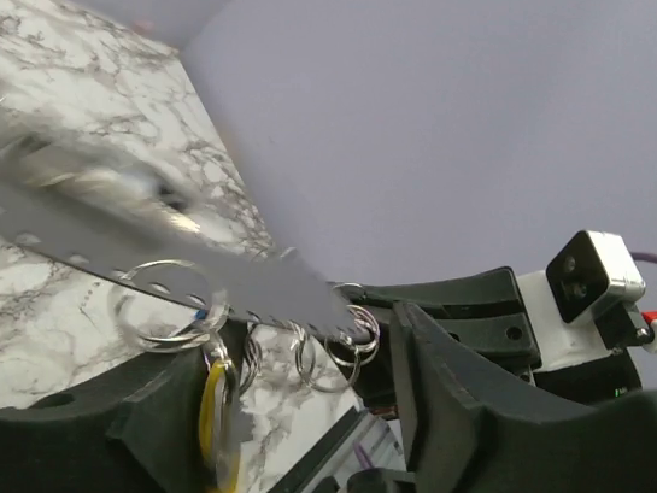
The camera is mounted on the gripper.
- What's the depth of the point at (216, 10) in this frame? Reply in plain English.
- 0.860 m, roughly.
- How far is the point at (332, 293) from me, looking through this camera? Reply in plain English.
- 0.222 m or so.
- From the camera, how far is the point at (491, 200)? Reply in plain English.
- Looks like 0.704 m.
